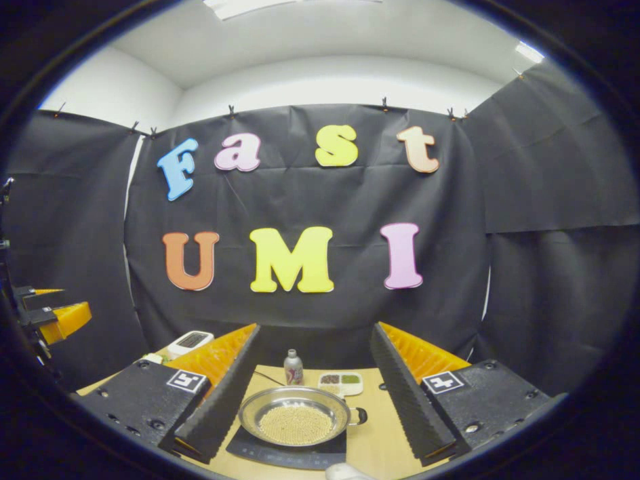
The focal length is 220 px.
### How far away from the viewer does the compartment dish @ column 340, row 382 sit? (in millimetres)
636 mm

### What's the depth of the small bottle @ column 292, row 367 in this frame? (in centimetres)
59.4 cm

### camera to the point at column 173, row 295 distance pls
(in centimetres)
88.9 cm

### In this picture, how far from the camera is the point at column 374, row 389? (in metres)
0.576 m

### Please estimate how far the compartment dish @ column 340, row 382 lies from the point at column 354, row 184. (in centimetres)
92.1 cm

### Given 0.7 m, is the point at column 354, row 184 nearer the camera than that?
no

